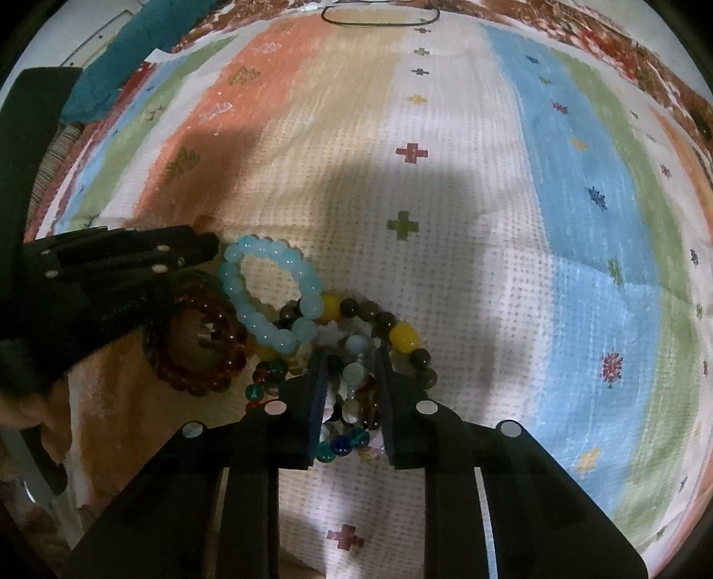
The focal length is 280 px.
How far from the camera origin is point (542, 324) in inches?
4.54

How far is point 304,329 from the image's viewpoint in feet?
0.406

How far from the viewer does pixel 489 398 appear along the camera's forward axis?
0.111 meters

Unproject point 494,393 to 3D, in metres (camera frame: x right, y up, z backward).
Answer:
(0.065, -0.048, -0.111)

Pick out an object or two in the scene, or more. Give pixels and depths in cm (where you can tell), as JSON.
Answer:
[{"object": "light blue bead bracelet", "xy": [268, 294]}, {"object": "striped woven cloth", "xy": [468, 223], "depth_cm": 13.5}, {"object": "dark red bead bracelet", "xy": [196, 352]}]

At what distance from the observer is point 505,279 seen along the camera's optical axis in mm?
124

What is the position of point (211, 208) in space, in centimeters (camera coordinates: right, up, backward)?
(-10.0, 5.8, -16.6)

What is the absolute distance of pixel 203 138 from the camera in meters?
0.188

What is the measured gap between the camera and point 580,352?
4.26 inches

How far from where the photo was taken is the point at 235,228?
15.7cm

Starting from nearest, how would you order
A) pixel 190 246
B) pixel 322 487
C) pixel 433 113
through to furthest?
pixel 322 487
pixel 190 246
pixel 433 113

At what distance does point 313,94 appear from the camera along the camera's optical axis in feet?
0.610

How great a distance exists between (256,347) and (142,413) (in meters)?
0.106

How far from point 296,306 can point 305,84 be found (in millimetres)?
203

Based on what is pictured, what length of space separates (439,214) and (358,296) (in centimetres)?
6.3

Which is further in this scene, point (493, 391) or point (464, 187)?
point (464, 187)

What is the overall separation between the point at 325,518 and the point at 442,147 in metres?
0.227

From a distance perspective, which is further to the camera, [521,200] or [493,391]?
[521,200]
